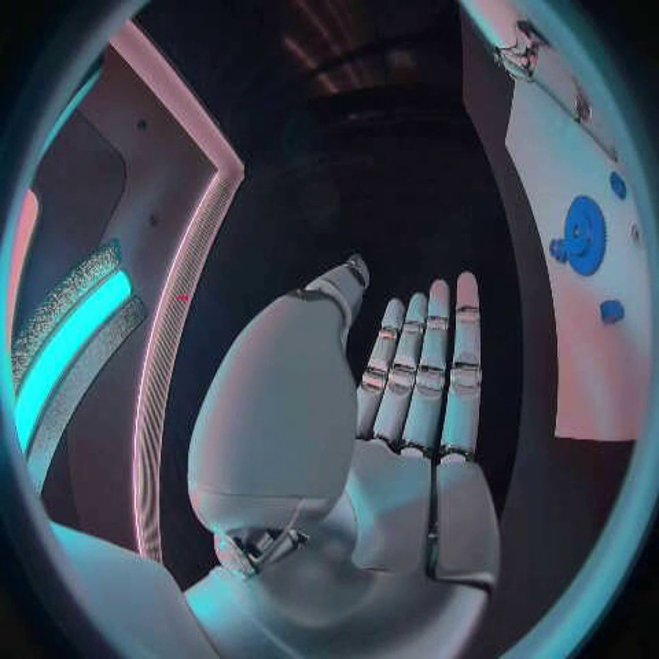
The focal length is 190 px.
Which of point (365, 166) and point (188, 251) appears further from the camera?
point (188, 251)

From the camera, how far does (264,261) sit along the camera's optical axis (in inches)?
40.12

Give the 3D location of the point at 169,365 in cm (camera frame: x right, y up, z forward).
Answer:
(-129.1, -23.1, 113.3)

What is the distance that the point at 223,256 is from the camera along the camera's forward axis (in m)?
1.238

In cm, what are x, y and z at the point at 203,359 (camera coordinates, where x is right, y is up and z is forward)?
(-83.0, -15.3, 103.3)

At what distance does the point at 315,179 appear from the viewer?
3.435 ft

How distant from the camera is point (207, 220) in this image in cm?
136.2

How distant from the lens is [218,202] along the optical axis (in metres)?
1.428

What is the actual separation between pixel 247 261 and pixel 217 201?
2.972ft

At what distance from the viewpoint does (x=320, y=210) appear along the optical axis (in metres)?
0.946

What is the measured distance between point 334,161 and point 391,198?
51.7 cm

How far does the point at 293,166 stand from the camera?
1.196 meters

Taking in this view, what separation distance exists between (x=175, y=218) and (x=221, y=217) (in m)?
0.446

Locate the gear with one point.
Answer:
(586, 234)

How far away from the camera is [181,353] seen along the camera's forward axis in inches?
45.91

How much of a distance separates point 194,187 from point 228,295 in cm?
106.8
